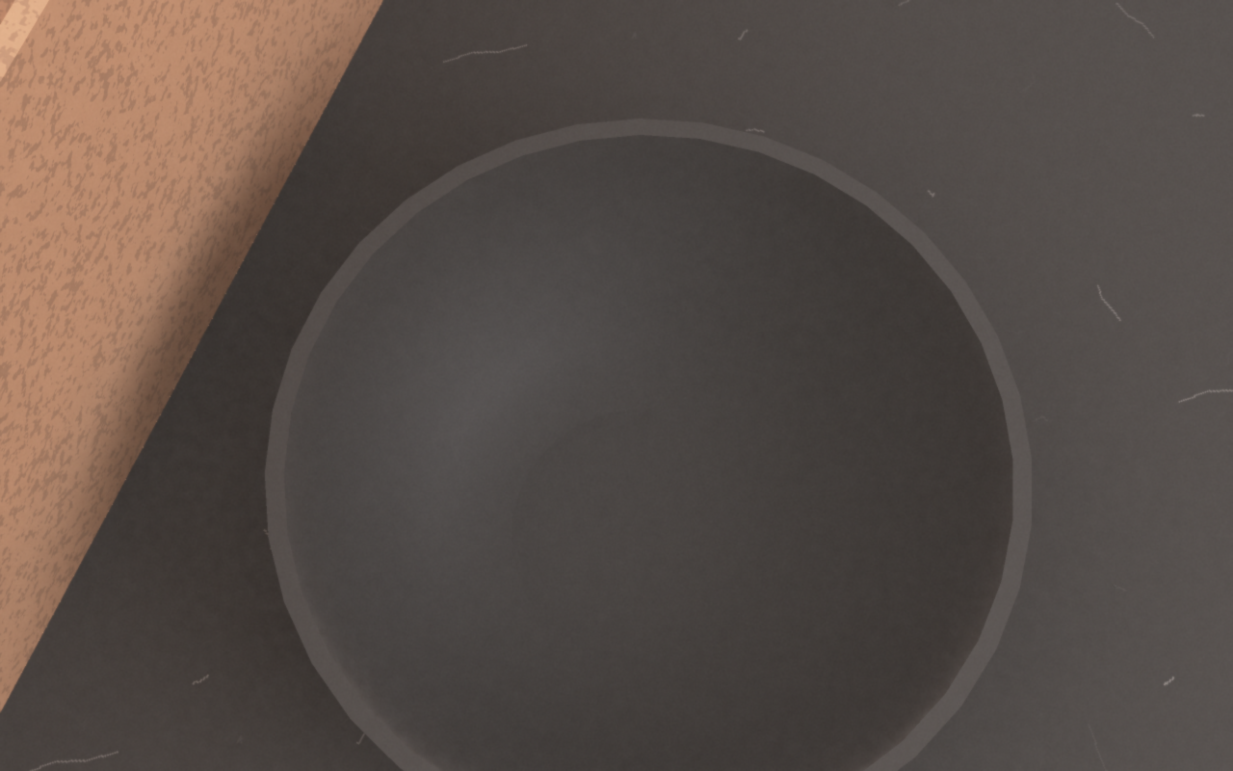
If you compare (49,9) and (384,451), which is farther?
(384,451)

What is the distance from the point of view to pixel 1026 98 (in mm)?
400

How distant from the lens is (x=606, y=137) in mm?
345

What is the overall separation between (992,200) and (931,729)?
12.0 centimetres

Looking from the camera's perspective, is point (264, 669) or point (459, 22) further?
point (459, 22)

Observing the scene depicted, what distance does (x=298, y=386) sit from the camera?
33.0cm

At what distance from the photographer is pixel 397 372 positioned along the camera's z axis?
35.8cm

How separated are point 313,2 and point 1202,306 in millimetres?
173

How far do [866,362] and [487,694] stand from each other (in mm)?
87

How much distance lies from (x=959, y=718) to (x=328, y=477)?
0.117 meters

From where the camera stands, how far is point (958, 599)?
0.338 metres

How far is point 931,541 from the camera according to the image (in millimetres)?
350

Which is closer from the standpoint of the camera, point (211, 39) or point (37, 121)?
point (37, 121)

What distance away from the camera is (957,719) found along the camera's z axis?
0.361m

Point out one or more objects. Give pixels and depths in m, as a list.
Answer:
- bowl [648,465]: 0.371 m

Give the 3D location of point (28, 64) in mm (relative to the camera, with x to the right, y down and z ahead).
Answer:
(-77, -42, 271)

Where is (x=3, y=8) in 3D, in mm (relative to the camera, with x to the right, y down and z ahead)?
(-119, -73, 400)

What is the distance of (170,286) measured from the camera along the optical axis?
35.6 centimetres
